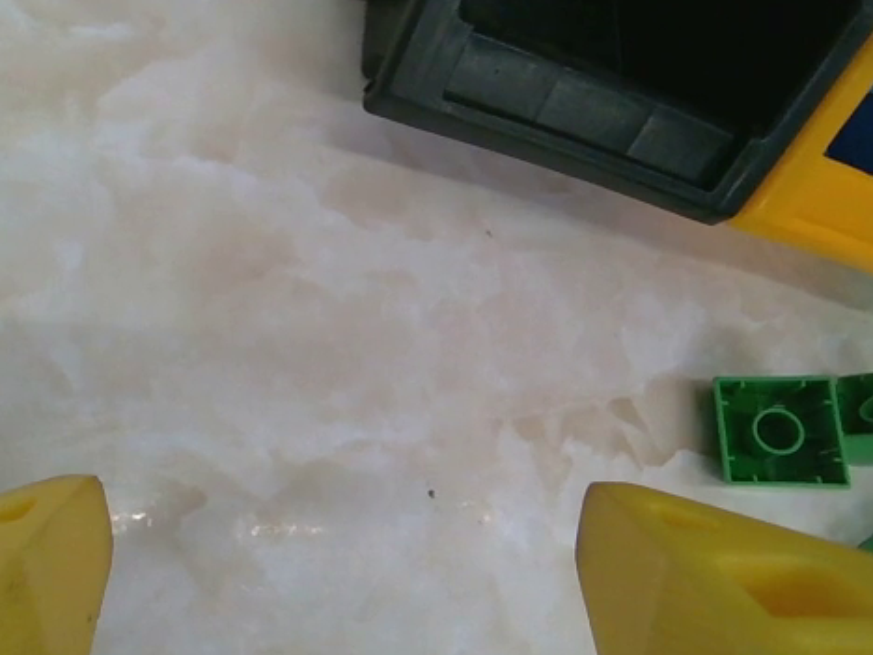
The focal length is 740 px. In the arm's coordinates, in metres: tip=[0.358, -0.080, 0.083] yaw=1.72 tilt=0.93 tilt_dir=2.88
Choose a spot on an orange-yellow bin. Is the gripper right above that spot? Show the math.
Orange-yellow bin: at (836, 196)
Where the gripper would land: (184, 521)
Gap right in the picture ≈ 0.178 m
Gap up in the picture ≈ 0.094 m
Picture right, in the arm's axes = (cos(yaw), sin(yaw)) = (cos(1.72), sin(1.72)) = (-0.149, 0.989)
Picture up, in the arm's axes = (-sin(yaw), cos(yaw)) = (-0.989, -0.149)
Move = gap right × picture right + gap up × picture up = 0.178 × (-0.149, 0.989) + 0.094 × (-0.989, -0.149) = (-0.119, 0.162) m
Target = tip + move = (0.358, -0.080) + (-0.119, 0.162) = (0.239, 0.082) m
Length of the move = √((-0.119)² + 0.162²) = 0.201 m
Lined up (within 0.02 m)? 0.201 ≥ 0.02, so no
